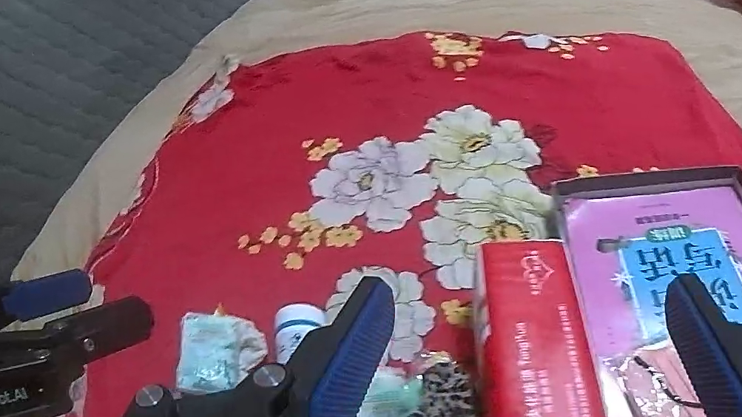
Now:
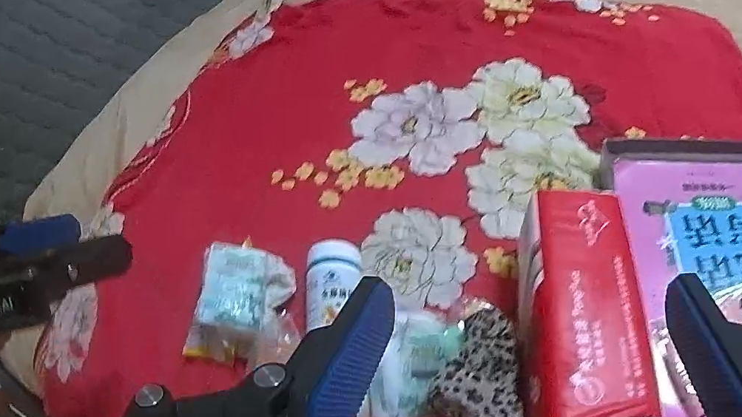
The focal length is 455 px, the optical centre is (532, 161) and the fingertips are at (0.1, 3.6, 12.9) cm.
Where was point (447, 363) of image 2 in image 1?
[408, 416]
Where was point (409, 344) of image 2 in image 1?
[371, 402]
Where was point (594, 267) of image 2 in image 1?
[539, 316]
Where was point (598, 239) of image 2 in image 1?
[543, 288]
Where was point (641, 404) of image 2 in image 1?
out of view
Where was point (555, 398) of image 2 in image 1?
out of view
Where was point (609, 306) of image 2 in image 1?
[556, 353]
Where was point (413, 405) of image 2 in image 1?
out of view
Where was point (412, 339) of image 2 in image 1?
[373, 396]
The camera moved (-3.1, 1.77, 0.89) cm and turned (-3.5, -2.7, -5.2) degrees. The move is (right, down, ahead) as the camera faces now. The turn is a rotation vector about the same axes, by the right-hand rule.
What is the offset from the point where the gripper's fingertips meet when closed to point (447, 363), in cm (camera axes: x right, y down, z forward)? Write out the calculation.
Match in image 1: (408, 416)
Lens distortion: too large to triangulate
Estimated depth ~ 26.3 cm
Right of the camera ~ -5.3 cm
Down from the camera ~ 12.7 cm
From the fingertips = (right, down, depth) - fingertips = (-5.3, 12.7, 26.3) - (0.1, 3.6, 12.9) = (-5.4, 9.1, 13.4) cm
Between the fingers? no
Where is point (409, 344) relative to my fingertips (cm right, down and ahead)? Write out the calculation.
Match in image 1: (371, 402)
Lens distortion: too large to triangulate
Estimated depth ~ 26.3 cm
Right of the camera ~ -7.8 cm
Down from the camera ~ 11.6 cm
From the fingertips = (right, down, depth) - fingertips = (-7.8, 11.6, 26.3) - (0.1, 3.6, 12.9) = (-7.9, 8.0, 13.4) cm
Between the fingers? no
